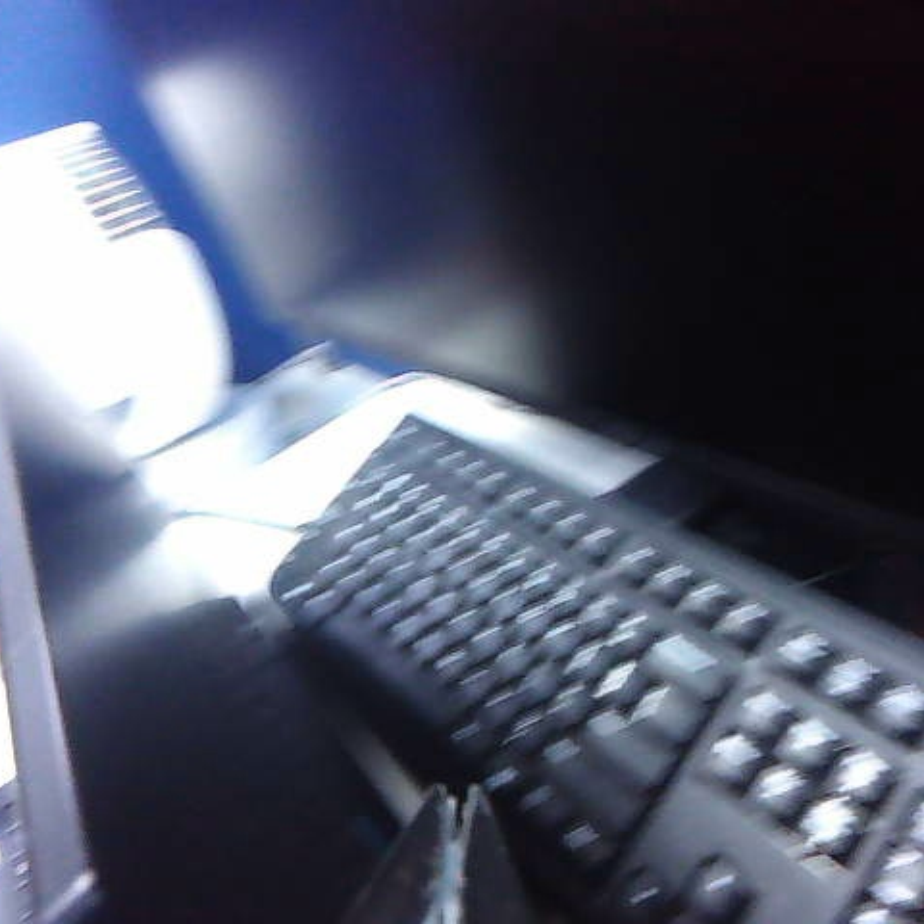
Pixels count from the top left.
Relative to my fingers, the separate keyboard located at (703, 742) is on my right.
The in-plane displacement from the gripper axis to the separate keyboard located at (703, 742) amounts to 6.6 cm to the right and 17.1 cm down.
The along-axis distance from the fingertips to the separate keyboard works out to 15.6 cm.
